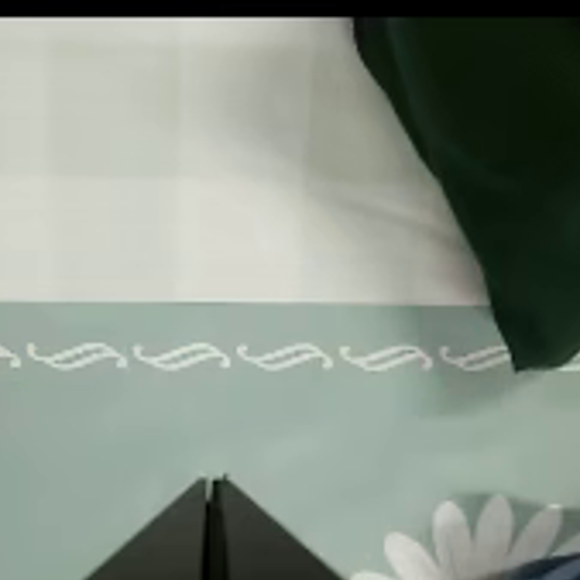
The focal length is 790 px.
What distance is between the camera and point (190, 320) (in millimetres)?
278

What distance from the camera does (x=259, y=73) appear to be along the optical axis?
260 millimetres

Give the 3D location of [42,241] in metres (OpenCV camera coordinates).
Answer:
(-0.083, -0.017, 0.261)

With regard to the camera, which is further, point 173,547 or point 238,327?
point 238,327

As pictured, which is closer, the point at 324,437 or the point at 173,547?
the point at 173,547

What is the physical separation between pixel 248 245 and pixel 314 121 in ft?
0.152

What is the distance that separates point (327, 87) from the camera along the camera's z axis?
0.871 feet

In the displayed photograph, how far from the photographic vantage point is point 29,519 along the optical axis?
286 mm

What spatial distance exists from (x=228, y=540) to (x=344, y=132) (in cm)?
15.8

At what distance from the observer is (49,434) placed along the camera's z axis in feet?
0.914

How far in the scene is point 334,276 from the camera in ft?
0.929

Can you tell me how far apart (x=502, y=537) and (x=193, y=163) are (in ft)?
0.621

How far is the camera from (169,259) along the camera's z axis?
10.66 inches

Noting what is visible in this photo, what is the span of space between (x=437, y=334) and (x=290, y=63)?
11.0 cm

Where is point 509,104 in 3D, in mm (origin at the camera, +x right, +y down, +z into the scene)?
(70, -60, 270)

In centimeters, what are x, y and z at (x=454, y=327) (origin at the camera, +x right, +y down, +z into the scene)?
(6.0, 1.4, 29.6)

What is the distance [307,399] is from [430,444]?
5.3 cm

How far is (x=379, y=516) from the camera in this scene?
1.017ft

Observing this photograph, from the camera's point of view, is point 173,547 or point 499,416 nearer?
point 173,547

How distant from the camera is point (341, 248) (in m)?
0.281

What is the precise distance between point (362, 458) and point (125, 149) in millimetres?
144
